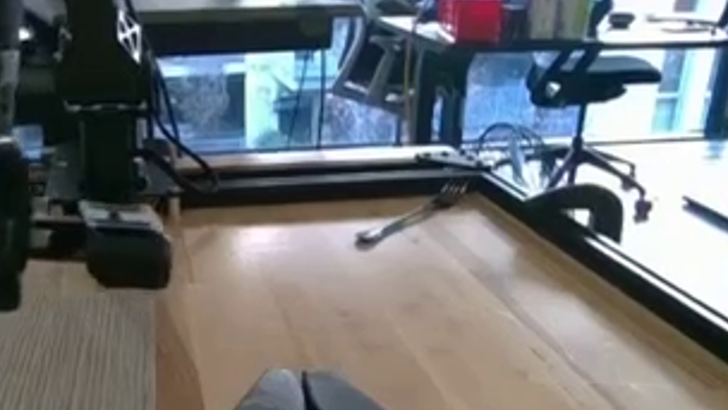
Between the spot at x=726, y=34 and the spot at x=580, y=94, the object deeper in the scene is the spot at x=580, y=94.
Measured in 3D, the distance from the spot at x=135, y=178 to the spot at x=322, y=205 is eighteen centimetres.
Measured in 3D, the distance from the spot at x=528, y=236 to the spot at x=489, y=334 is twenty centimetres.
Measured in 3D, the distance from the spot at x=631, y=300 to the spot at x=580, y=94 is three hundred ten centimetres.
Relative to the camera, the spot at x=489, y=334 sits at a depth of fifty-three centimetres.
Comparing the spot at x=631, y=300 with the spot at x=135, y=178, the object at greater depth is the spot at x=135, y=178.
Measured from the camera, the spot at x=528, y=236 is seventy-one centimetres away.
